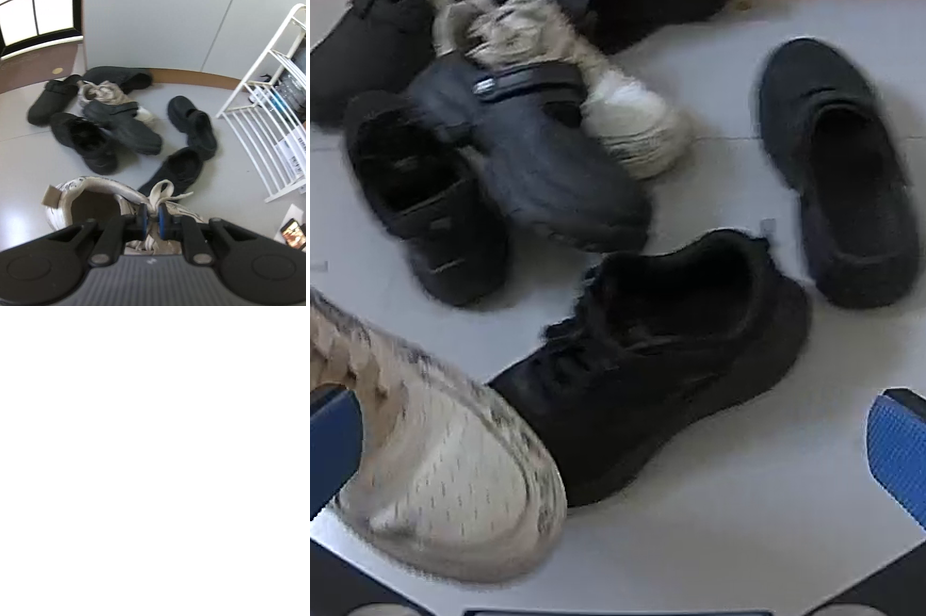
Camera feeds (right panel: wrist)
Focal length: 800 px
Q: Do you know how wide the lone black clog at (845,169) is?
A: 9.1 cm.
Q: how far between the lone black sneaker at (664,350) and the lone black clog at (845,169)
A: 22.2 cm.
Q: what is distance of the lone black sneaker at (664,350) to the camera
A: 49.6 cm.
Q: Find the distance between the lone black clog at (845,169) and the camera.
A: 60.9 cm.
